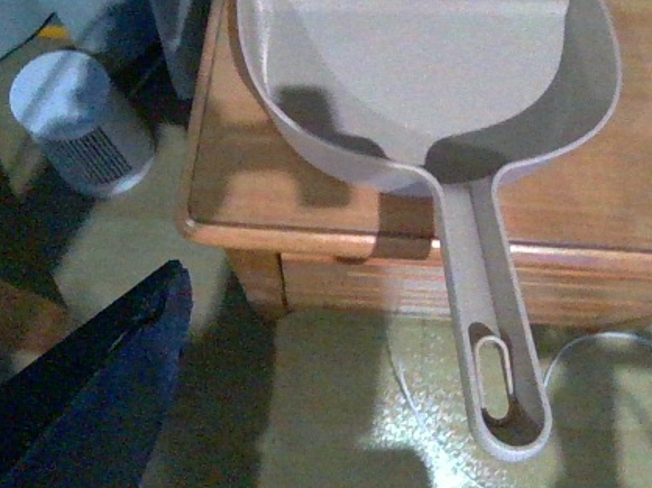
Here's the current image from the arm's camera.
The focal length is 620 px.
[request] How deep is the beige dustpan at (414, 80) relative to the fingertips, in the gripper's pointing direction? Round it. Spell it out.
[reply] twenty-nine centimetres
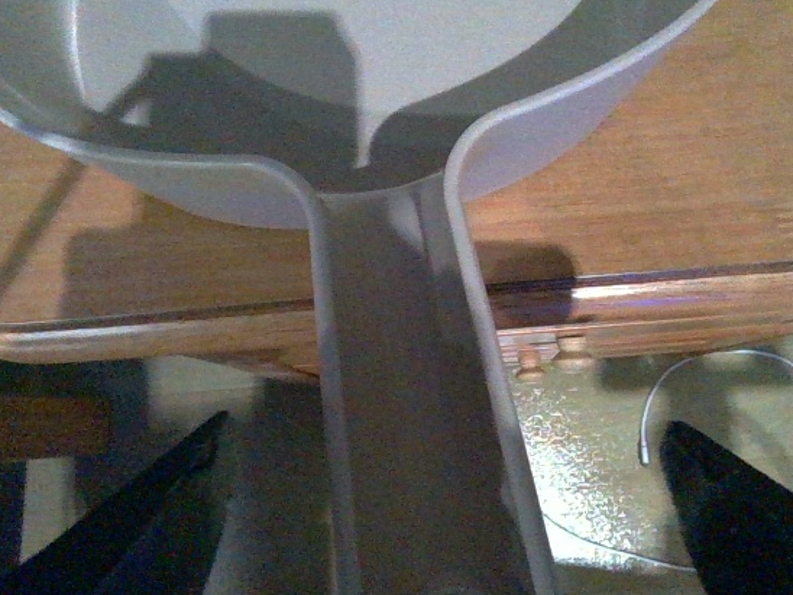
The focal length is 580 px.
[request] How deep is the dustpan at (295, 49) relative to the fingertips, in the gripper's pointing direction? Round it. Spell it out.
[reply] thirteen centimetres
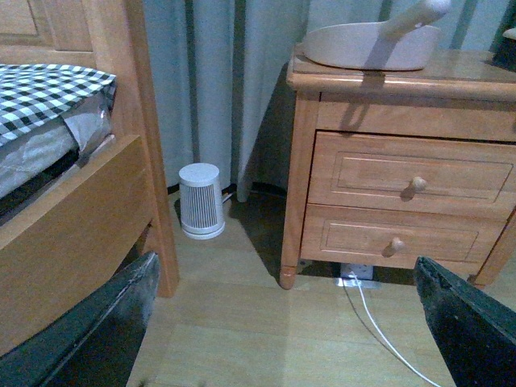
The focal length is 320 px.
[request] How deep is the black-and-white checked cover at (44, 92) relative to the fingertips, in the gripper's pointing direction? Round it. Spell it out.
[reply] thirty centimetres
